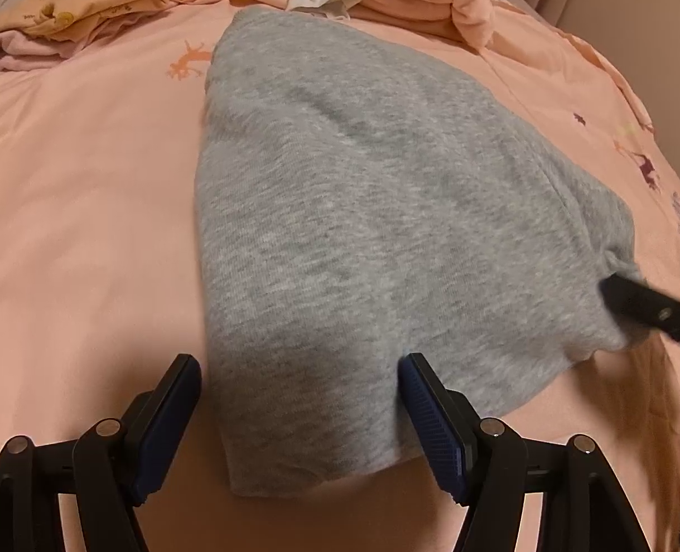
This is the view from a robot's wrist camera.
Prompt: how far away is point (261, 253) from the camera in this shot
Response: Point (261, 253) sits about 4.1 inches away.

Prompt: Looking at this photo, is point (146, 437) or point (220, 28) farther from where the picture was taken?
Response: That would be point (220, 28).

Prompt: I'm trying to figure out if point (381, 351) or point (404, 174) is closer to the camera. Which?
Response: I'd say point (381, 351).

